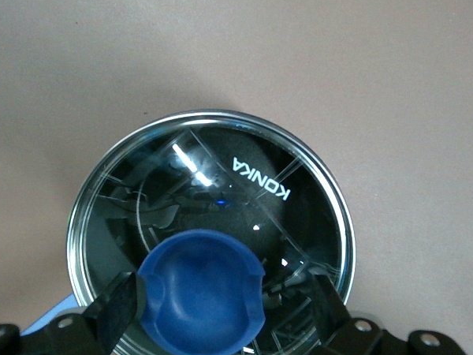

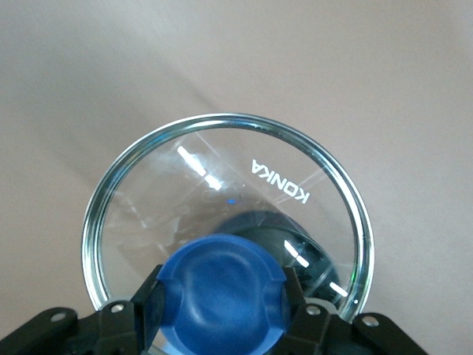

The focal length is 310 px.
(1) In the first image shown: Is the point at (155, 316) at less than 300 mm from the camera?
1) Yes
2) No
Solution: 1
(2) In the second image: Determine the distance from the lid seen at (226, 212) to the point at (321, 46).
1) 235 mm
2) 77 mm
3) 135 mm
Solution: 1
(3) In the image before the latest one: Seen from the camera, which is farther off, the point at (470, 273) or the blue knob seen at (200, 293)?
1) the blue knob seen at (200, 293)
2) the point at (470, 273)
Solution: 2
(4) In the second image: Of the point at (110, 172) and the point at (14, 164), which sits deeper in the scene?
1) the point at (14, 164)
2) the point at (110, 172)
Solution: 1
